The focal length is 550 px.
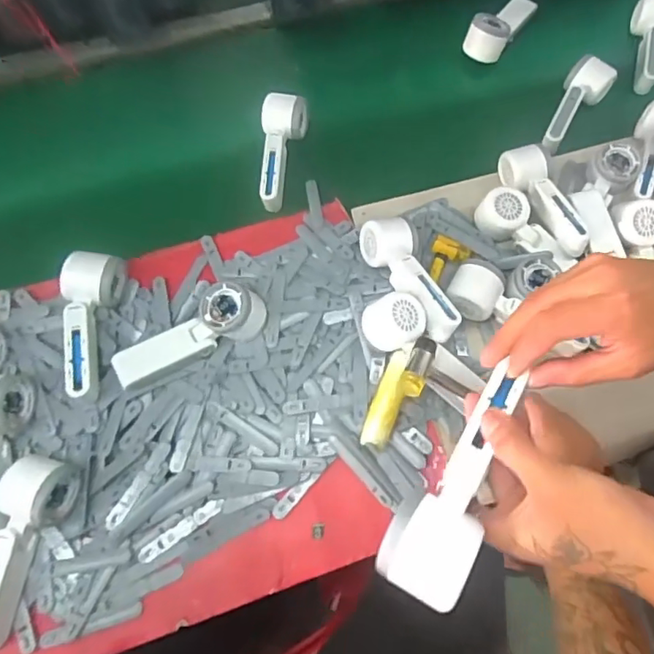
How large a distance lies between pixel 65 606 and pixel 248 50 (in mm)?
745

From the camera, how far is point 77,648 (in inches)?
22.66

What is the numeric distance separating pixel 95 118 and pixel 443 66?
21.93 inches

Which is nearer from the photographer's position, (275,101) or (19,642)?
(19,642)

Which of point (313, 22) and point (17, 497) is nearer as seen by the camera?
point (17, 497)

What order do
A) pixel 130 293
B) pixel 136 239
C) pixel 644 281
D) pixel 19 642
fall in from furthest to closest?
pixel 136 239 → pixel 130 293 → pixel 19 642 → pixel 644 281

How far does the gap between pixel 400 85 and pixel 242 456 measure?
578 millimetres

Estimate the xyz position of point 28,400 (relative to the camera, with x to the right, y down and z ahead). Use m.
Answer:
(-0.308, 0.073, 0.613)

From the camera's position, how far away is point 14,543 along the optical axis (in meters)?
0.568

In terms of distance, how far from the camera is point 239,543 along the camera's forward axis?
612 millimetres

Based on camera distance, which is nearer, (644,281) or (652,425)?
(644,281)

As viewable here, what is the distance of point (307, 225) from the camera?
2.280 feet

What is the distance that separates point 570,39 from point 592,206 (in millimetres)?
368

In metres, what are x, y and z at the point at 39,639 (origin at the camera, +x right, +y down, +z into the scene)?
(-0.267, 0.290, 0.577)

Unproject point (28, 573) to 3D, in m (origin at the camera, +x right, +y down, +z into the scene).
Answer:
(-0.286, 0.235, 0.587)

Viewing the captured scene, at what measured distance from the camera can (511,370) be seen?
367mm

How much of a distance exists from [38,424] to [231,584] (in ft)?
0.880

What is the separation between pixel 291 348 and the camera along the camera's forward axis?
2.096ft

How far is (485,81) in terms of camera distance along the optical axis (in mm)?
784

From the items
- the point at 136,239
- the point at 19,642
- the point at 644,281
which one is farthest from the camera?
the point at 136,239

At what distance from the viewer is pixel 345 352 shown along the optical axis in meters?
0.639

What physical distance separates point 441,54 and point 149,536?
2.495 feet

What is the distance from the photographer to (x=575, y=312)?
32.7cm
